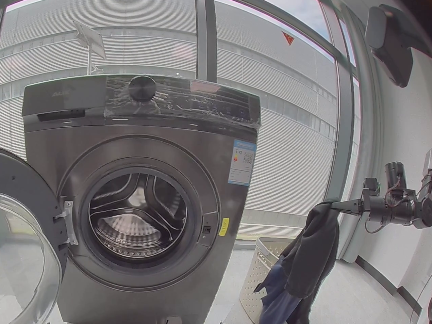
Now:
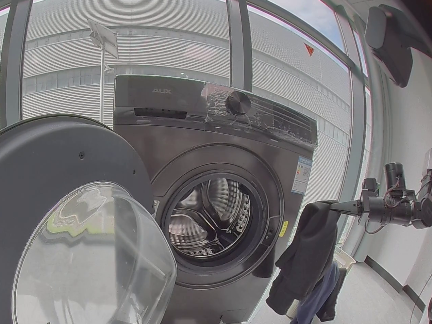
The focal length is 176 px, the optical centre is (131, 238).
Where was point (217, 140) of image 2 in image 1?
[123, 133]
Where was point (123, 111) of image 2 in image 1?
[29, 118]
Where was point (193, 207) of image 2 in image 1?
[141, 206]
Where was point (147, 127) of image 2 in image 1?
[52, 130]
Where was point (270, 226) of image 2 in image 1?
[206, 224]
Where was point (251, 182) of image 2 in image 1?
[171, 175]
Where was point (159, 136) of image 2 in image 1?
[63, 138]
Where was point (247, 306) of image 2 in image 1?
[197, 311]
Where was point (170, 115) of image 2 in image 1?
[71, 115]
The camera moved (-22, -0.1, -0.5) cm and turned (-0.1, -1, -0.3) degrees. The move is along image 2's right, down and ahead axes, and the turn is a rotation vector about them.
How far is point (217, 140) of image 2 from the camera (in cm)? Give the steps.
Match in image 1: (123, 133)
Lens distortion: too large to triangulate
Depth by eye ≈ 36.9 cm
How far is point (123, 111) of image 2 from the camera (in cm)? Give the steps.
Match in image 1: (29, 118)
Lens distortion: too large to triangulate
Depth by eye ≈ 35.0 cm
